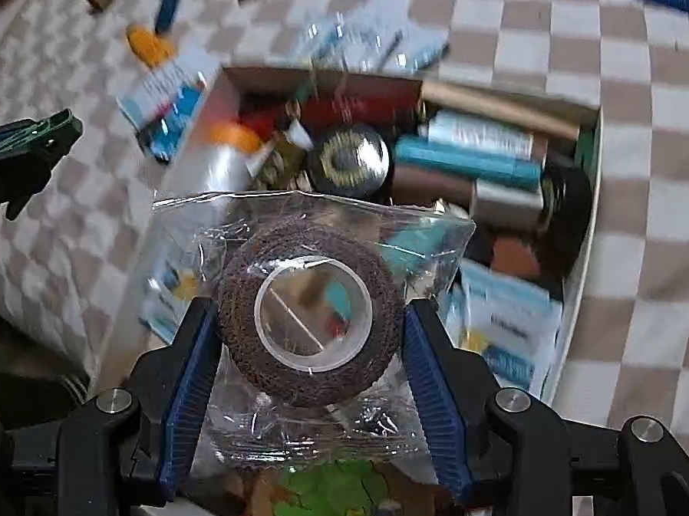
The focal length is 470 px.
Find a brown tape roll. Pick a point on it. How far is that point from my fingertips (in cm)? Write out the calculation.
Where the fingertips would meet: at (317, 320), depth: about 12.9 cm
Brown tape roll: at (289, 238), depth: about 12.1 cm
Ahead = object depth - fingertip depth = 12.1 - 12.9 = -0.8 cm
Right of the fingertips: about -0.7 cm
Down from the fingertips: about -2.4 cm
Total distance = sqrt(ahead^2 + right^2 + down^2) = sqrt((-0.8)^2 + (-0.7)^2 + (-2.4)^2) = 2.6 cm
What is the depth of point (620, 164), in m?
0.251
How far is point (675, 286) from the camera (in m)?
0.207
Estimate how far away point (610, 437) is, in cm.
6.6
